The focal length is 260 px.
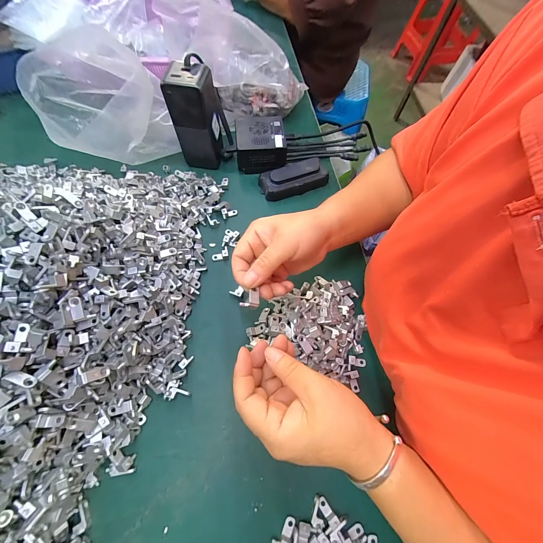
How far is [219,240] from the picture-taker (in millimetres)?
374

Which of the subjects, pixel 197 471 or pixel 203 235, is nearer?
pixel 197 471

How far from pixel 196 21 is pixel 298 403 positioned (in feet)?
1.907

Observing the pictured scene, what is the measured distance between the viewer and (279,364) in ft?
0.682

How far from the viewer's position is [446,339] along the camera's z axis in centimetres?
19.7

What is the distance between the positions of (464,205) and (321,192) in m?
0.257

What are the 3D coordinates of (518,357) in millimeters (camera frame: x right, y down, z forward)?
(149, 52, 155)

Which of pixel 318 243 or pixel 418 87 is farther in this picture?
pixel 418 87

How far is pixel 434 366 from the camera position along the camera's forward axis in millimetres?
203

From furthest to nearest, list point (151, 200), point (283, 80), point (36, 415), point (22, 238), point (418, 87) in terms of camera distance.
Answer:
point (418, 87)
point (283, 80)
point (151, 200)
point (22, 238)
point (36, 415)

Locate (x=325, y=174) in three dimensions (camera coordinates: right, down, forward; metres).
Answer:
(0.086, -0.152, 0.404)

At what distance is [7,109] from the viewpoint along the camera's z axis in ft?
1.522

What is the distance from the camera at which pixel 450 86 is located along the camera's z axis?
119.8 cm

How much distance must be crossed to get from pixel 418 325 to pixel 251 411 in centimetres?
15.5

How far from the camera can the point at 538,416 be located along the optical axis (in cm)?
14.2

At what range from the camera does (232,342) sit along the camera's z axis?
1.029 feet

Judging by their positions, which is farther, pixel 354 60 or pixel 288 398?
pixel 354 60

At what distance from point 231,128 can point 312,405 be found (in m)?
0.466

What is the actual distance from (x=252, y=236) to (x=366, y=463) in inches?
8.04

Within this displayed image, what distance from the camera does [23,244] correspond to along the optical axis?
0.248 m

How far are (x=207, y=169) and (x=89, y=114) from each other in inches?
6.77

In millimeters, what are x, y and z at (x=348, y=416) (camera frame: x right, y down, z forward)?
(54, 101, 178)

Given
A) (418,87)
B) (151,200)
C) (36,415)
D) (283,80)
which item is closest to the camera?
(36,415)
